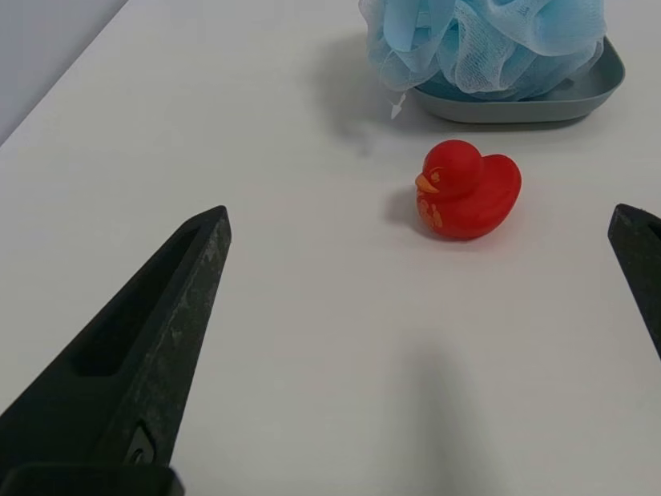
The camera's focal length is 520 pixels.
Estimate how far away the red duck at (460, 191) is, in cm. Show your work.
Actual span ≈ 4.4 cm
Opposite edges: (418, 176), (510, 209)
Span in pixels = sqrt((510 - 418)^2 + (209 - 176)^2) = 98 px
Depth = focal length * actual span / span in pixels = 520 * 4.4 / 98 = 23.3 cm
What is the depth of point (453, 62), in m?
0.250
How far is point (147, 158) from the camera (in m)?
0.303
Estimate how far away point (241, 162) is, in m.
0.295
